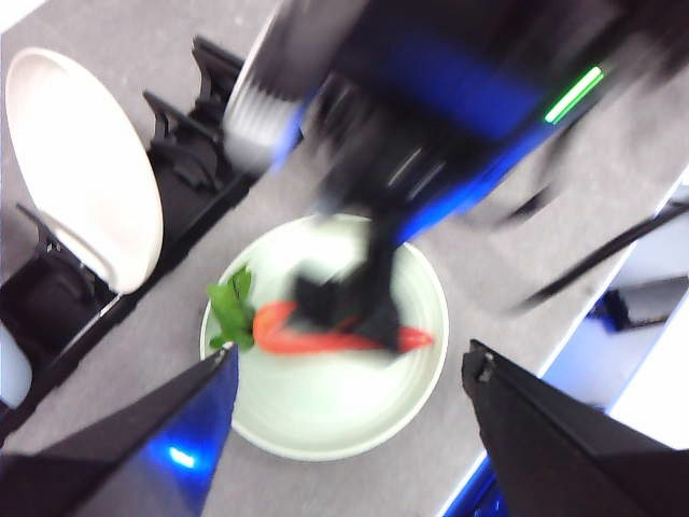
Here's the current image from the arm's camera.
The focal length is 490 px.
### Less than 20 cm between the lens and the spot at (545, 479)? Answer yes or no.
yes

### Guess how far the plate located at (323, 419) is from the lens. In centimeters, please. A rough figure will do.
The camera is 38 cm from the plate located at (323, 419).

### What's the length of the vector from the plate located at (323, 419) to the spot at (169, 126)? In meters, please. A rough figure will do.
Straight line: 0.32 m.

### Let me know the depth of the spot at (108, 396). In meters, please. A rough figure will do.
The camera is 0.42 m from the spot at (108, 396).

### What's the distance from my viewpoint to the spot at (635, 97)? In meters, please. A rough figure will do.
Approximately 0.47 m.

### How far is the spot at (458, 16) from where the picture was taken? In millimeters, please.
It's roughly 132 mm from the lens.

